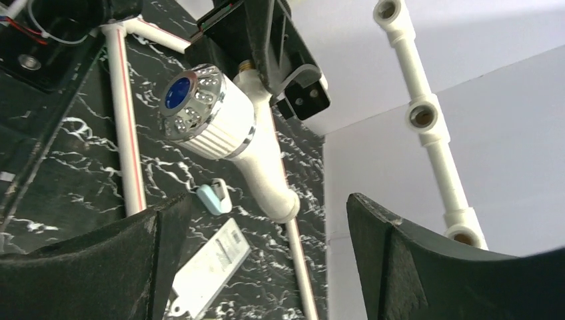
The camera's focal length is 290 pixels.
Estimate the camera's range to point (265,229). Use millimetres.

Roughly 640 millimetres

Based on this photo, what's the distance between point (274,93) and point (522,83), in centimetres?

Roughly 86 centimetres

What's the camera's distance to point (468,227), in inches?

Roughly 12 inches

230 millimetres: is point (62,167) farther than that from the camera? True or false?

True

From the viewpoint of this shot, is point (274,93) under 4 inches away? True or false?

False

